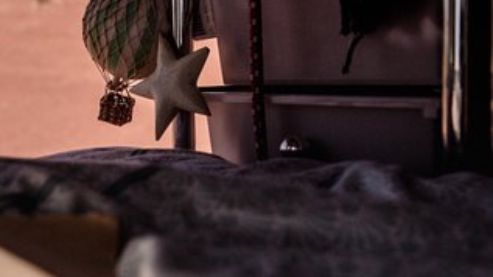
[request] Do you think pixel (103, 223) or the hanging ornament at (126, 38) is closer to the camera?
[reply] Pixel (103, 223) is closer.
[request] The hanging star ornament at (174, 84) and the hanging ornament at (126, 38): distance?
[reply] Just about 6.8 centimeters.
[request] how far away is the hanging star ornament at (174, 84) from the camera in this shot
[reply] 95.5 centimeters, roughly.
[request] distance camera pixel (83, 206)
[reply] 59.0 centimeters or so.
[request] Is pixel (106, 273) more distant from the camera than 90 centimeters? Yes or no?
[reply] no
